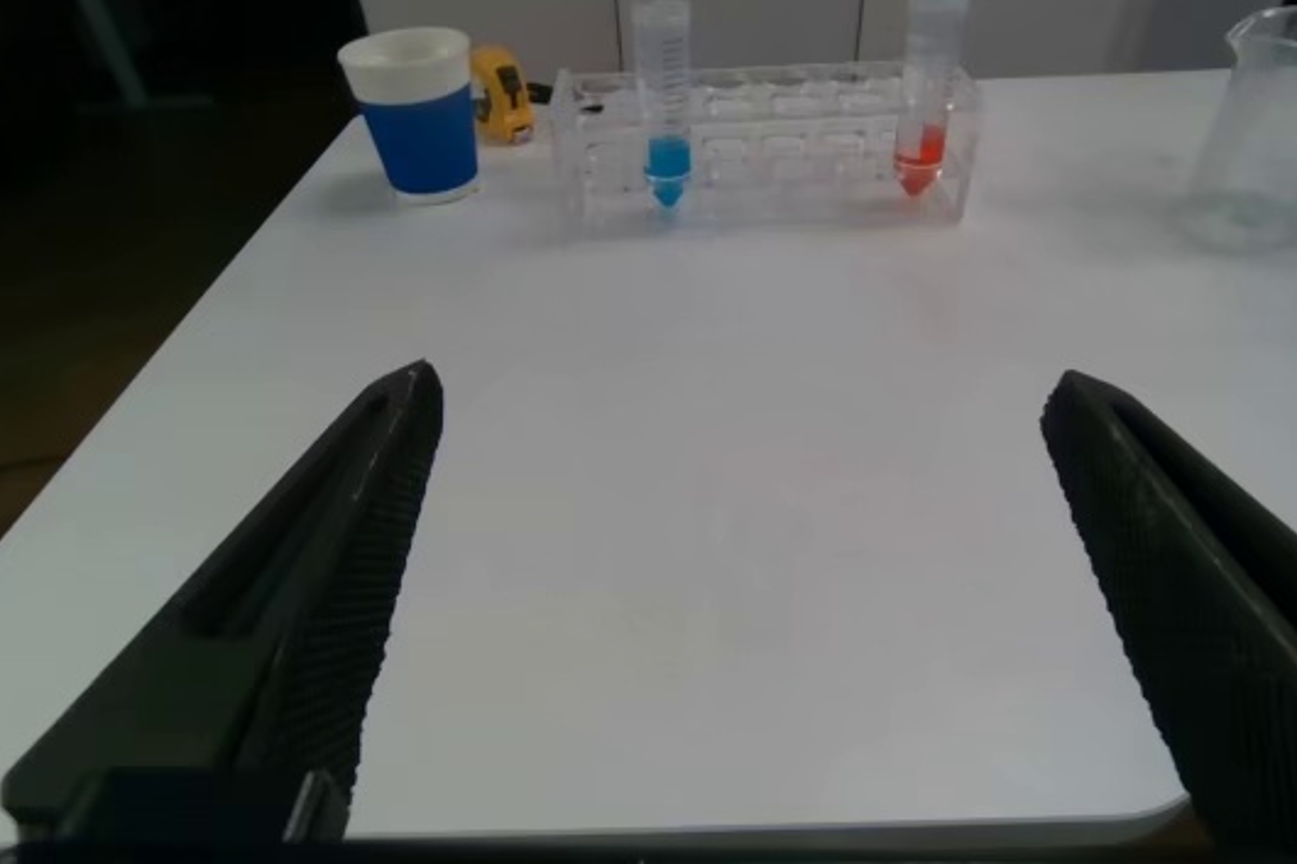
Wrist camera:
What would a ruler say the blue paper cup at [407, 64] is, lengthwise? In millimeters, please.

My estimate is 106 millimeters.

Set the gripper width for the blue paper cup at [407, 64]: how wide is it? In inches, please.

Roughly 2.5 inches.

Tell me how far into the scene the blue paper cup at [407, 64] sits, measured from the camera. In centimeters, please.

Estimated at 45.0 centimeters.

